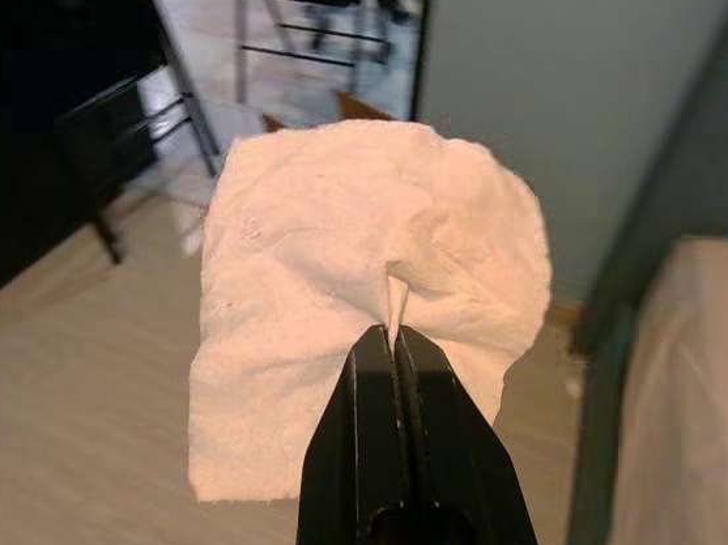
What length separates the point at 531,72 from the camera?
2.791 feet

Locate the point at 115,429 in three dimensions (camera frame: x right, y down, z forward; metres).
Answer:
(-0.444, 0.281, 0.935)

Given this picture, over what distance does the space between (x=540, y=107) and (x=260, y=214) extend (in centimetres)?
84.4

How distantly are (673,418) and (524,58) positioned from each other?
1.834ft

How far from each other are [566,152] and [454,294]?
86.9 centimetres

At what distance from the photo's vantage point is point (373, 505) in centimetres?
6.5

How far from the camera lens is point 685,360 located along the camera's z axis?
0.70 metres

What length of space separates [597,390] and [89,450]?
0.90m

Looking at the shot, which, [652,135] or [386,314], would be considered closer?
[386,314]

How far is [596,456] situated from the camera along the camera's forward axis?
0.87 m

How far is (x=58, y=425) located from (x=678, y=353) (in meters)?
1.01

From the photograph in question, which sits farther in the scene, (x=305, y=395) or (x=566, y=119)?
(x=566, y=119)

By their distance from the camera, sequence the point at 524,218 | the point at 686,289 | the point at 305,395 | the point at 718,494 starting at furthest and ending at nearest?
the point at 686,289, the point at 718,494, the point at 524,218, the point at 305,395

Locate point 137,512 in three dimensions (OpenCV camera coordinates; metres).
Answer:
(-0.363, 0.387, 0.841)

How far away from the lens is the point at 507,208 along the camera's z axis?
0.14m

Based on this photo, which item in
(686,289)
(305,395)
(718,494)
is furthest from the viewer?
(686,289)

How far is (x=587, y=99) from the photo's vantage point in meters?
0.85

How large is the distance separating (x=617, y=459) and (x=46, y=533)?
0.88 m

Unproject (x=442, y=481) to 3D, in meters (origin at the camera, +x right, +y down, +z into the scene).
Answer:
(0.010, 0.027, 0.069)

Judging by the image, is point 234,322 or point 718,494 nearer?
point 234,322

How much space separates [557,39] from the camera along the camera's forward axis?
817 mm

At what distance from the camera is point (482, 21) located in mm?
827

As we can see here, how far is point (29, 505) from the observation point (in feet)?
2.77
